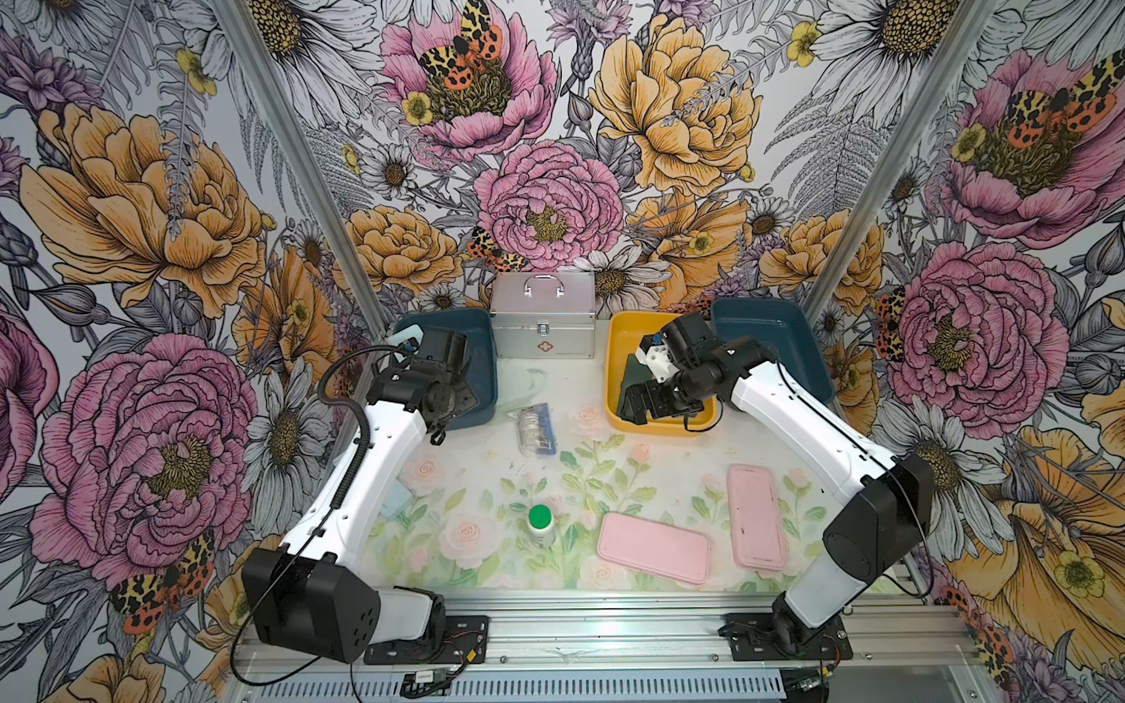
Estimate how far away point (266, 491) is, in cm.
81.7
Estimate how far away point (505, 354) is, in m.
1.164
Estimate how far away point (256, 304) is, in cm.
78.9
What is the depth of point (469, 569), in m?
0.830
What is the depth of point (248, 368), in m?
0.769
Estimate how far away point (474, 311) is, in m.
1.245
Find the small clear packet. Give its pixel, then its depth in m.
(535, 434), 0.984 m
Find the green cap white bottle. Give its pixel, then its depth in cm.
(541, 520), 79.1 cm
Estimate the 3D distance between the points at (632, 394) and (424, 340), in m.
0.337
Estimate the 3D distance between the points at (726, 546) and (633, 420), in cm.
33.7
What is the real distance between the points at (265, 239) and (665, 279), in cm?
87.7
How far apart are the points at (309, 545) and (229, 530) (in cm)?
45.9
